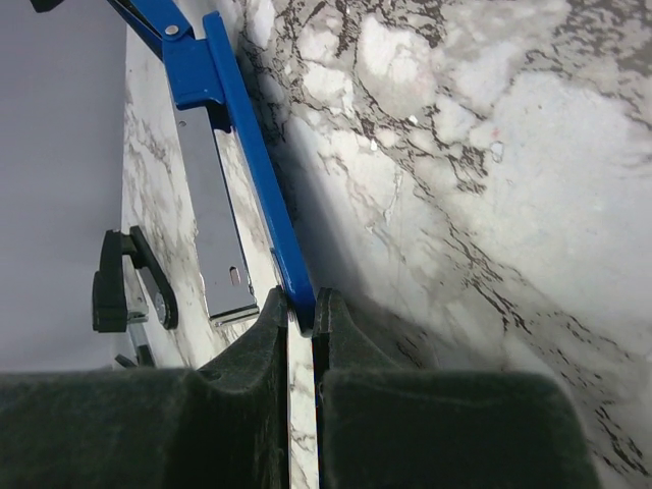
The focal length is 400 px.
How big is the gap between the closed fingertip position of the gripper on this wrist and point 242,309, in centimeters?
2.5

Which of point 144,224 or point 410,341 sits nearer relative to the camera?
point 410,341

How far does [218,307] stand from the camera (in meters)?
0.141

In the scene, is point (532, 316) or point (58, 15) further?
point (58, 15)

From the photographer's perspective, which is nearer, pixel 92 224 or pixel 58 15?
pixel 58 15

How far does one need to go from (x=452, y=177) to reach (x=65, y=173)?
1.719 feet

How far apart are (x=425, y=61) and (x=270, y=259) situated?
0.378 feet

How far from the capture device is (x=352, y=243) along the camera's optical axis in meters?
0.143

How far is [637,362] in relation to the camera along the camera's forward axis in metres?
0.077

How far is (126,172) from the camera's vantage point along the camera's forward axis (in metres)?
0.458

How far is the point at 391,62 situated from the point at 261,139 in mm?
62

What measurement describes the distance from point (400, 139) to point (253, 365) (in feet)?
0.258

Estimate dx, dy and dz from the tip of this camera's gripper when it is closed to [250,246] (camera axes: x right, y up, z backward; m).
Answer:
(-0.034, 0.018, -0.062)

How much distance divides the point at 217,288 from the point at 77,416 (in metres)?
0.113

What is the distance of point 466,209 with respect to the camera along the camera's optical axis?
0.105m

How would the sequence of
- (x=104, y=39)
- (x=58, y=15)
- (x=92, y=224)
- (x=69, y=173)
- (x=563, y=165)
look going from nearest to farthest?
(x=563, y=165) < (x=58, y=15) < (x=104, y=39) < (x=69, y=173) < (x=92, y=224)

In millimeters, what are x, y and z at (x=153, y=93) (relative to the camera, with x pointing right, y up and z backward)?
(-148, 130, -338)

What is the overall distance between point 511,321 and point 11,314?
2.249ft

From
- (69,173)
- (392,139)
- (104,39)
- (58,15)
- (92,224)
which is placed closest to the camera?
(392,139)

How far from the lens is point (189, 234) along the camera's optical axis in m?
0.291

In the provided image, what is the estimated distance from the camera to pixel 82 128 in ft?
1.525

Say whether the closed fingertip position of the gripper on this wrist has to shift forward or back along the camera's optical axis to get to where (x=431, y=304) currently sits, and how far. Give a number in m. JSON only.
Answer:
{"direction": "back", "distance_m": 0.032}

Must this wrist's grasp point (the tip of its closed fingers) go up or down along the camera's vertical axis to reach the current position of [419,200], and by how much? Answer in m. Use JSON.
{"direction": "up", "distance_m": 0.032}

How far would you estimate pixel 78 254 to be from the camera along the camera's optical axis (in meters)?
0.561

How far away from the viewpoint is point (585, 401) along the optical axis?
85 millimetres

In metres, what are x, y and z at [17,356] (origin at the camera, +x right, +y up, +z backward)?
(-0.476, -0.168, -0.609)

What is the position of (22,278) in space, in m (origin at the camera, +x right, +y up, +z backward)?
(-0.417, -0.044, -0.542)
